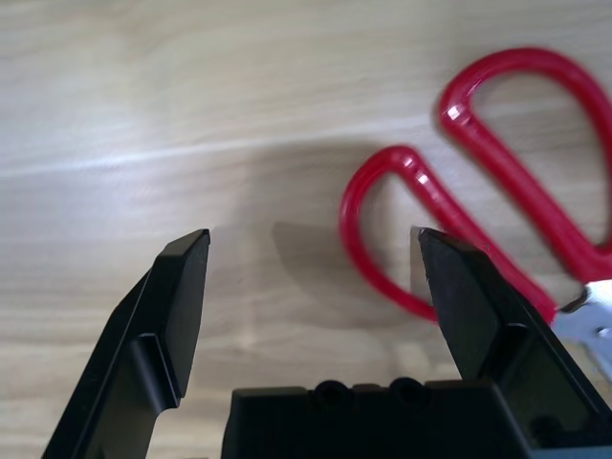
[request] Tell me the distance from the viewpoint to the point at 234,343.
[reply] ~16 cm.
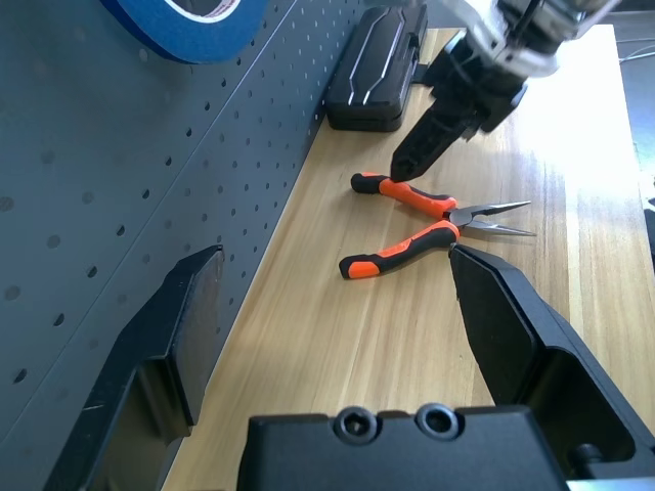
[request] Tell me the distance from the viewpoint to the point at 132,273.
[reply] ~21 cm.
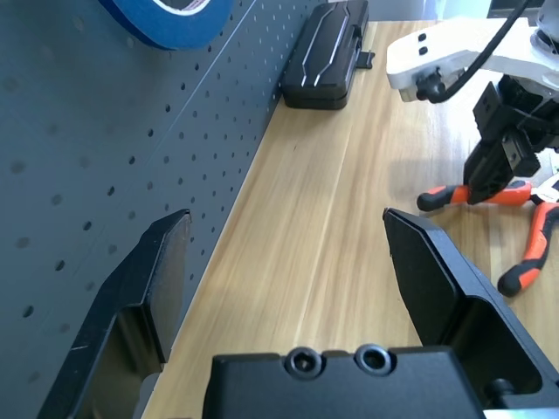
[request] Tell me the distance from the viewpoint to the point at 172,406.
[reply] ~26 cm.
